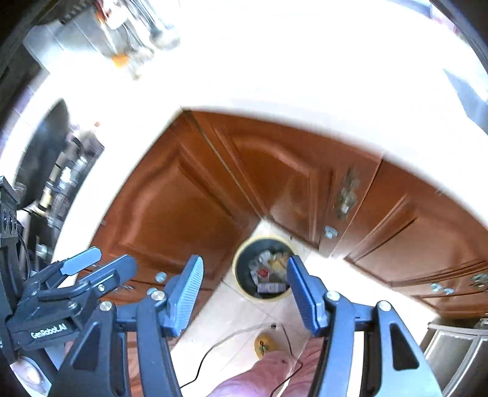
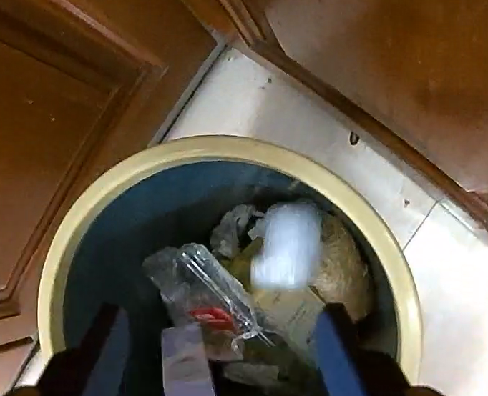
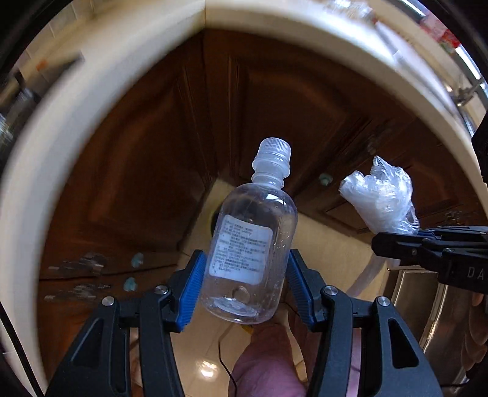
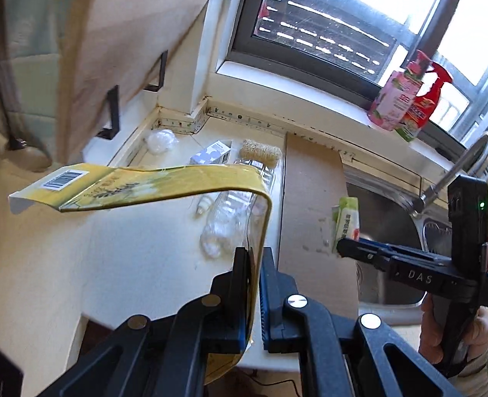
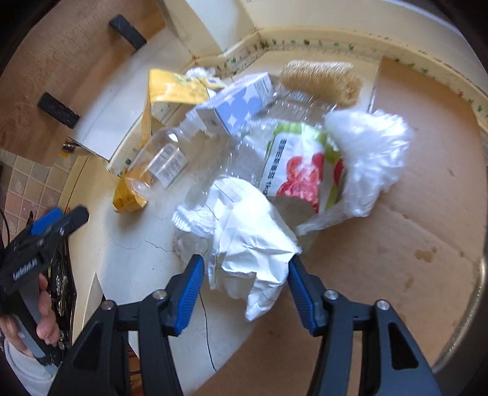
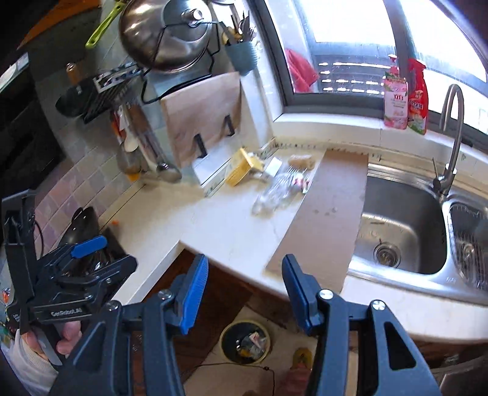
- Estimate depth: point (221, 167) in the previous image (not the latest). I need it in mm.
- approximately 193mm
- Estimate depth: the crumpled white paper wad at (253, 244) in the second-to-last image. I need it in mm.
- approximately 105mm
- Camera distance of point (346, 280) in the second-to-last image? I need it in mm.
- approximately 107mm
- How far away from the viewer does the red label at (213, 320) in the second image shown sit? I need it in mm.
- approximately 349mm
